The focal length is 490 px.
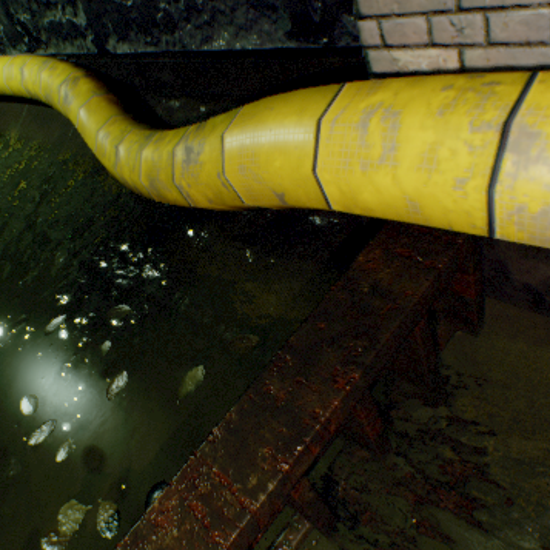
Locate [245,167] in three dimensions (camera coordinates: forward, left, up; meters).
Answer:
(1.80, 0.12, 0.39)

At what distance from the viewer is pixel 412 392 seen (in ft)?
6.14

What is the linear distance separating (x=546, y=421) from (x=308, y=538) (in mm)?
882

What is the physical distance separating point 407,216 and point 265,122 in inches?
23.3

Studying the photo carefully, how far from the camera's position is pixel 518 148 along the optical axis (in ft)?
3.89

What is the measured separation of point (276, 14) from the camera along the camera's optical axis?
272cm

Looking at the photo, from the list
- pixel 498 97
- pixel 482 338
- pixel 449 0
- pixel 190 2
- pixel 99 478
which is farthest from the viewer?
pixel 190 2

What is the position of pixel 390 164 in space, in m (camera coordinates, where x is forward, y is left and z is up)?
(1.37, -0.29, 0.29)

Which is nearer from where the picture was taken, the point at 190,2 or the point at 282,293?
the point at 282,293

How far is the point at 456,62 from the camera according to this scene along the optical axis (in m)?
1.51

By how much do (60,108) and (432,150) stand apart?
360 centimetres

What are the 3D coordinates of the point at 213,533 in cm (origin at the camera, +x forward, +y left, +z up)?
(116, 15, -63)

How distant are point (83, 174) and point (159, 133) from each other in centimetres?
162

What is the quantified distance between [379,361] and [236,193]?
0.91 metres

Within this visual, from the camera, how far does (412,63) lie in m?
1.60

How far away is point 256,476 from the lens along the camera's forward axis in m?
1.22

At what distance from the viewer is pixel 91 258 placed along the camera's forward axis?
3216 millimetres

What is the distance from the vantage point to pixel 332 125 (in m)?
1.49

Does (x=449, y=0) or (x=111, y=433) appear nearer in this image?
(x=449, y=0)

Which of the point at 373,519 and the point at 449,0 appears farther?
the point at 373,519

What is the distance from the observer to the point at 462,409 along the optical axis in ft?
5.98

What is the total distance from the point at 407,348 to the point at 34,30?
15.8 ft

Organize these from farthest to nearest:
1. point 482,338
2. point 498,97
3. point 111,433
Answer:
1. point 111,433
2. point 482,338
3. point 498,97
